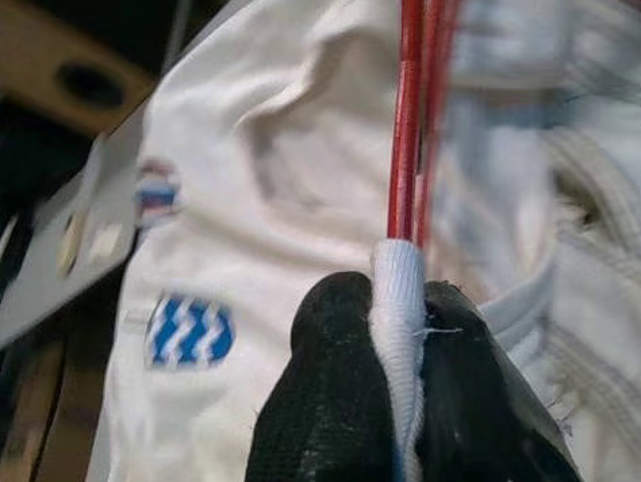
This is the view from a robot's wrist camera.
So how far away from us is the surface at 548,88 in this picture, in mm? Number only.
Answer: 193
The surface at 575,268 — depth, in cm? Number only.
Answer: 15.9
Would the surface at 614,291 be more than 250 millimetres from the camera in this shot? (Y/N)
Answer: N
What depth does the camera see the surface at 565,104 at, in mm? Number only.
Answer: 200
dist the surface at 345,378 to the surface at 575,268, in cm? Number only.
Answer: 12.0
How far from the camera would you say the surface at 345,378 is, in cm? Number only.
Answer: 6.3
